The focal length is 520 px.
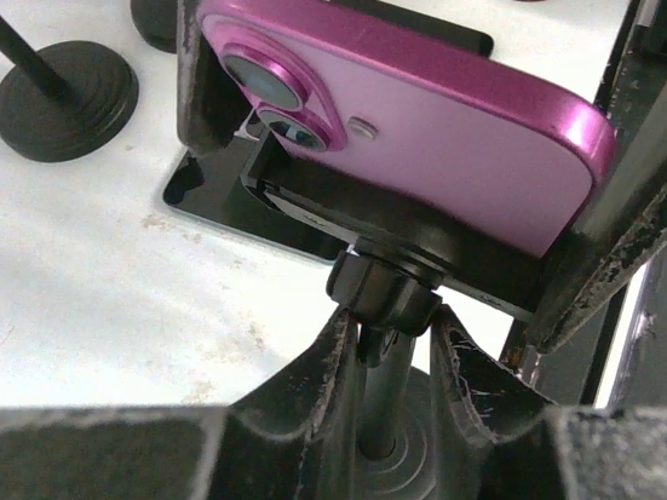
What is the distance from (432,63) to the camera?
7.1 centimetres

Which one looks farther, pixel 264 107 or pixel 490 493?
pixel 264 107

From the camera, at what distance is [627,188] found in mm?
83

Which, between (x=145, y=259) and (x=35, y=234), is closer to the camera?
(x=145, y=259)

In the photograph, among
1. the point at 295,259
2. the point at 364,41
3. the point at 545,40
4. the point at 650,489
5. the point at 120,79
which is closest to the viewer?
the point at 650,489

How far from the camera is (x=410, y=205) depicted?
0.359 feet

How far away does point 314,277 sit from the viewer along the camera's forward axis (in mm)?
362

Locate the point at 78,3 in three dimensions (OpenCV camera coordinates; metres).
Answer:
(-0.231, -0.227, 0.511)

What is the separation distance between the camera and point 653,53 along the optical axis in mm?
378

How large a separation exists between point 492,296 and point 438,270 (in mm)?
13

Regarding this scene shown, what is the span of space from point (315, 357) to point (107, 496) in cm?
7.0

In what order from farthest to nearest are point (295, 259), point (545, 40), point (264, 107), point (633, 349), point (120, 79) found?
1. point (120, 79)
2. point (545, 40)
3. point (295, 259)
4. point (633, 349)
5. point (264, 107)

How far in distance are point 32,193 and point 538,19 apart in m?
0.43

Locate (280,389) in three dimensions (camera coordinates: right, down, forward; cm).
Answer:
(-0.8, 2.3, 8.8)

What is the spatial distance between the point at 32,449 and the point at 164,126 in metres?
0.43

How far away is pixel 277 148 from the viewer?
11.8 cm

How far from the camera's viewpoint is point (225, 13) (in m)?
0.08

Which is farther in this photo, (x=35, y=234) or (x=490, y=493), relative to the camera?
(x=35, y=234)

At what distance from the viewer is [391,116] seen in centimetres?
8.3

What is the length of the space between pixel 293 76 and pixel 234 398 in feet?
0.94

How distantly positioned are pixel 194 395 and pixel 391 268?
26.6 cm

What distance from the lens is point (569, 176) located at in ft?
0.24

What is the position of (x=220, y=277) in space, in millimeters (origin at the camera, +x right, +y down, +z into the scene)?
(-76, 19, 375)
